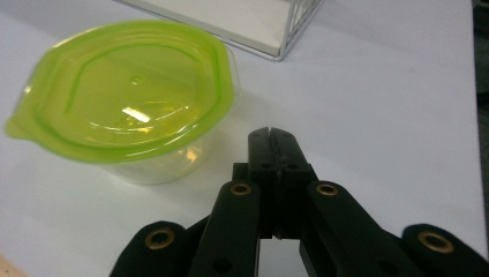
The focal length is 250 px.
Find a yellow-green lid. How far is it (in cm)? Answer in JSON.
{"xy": [123, 91], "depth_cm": 13.4}
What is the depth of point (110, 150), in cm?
10.9
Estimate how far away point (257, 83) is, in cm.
21.7
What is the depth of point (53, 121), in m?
0.115
